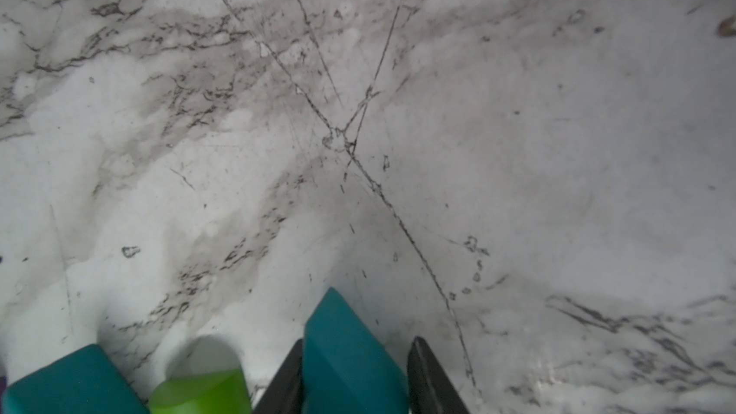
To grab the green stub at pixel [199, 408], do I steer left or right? left
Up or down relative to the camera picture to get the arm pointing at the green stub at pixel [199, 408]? down
